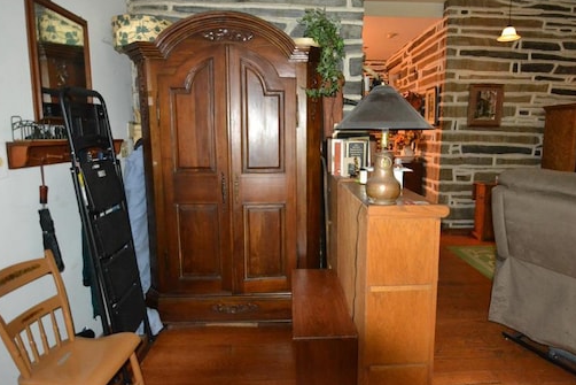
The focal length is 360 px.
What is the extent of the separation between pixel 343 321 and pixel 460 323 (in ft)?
4.69

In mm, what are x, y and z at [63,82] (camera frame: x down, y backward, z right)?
(-612, -2083, -1230)

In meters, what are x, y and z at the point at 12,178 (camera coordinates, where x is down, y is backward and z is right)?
(-0.07, -1.74, -1.24)

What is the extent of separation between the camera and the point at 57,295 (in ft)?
5.90

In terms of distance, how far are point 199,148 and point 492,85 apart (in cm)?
397

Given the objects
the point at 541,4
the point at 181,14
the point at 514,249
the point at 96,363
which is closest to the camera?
the point at 96,363

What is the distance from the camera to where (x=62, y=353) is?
1.71 meters

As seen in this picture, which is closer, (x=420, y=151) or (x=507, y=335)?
(x=507, y=335)

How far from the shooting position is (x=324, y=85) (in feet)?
8.68

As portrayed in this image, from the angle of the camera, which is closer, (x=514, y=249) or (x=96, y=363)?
(x=96, y=363)

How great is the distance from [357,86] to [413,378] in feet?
7.03

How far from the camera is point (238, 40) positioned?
2358 millimetres

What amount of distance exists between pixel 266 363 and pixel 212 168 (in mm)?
1297

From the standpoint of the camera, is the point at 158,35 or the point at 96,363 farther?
the point at 158,35

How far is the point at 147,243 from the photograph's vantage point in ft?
9.09

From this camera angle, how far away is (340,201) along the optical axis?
7.06 feet

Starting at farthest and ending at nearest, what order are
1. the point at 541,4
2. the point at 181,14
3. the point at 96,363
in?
the point at 541,4, the point at 181,14, the point at 96,363

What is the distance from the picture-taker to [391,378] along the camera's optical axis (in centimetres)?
157

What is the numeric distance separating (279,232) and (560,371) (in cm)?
192

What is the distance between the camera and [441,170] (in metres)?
4.71

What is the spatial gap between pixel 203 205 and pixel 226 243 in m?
0.31

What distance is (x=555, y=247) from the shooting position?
197 centimetres

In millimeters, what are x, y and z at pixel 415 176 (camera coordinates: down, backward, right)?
(-245, -5284, 1920)
